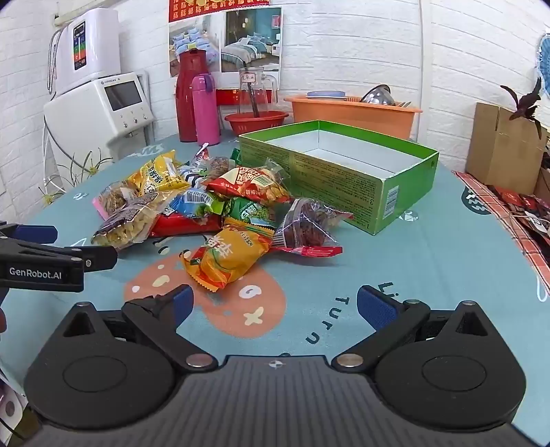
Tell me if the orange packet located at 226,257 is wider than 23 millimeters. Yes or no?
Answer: yes
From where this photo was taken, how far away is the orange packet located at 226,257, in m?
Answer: approximately 0.213 meters
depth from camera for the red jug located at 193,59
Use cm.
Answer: approximately 60.0 centimeters
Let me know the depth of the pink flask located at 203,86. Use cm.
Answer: approximately 56.0 centimeters
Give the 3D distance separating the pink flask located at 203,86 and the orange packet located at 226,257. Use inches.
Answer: approximately 20.9 inches
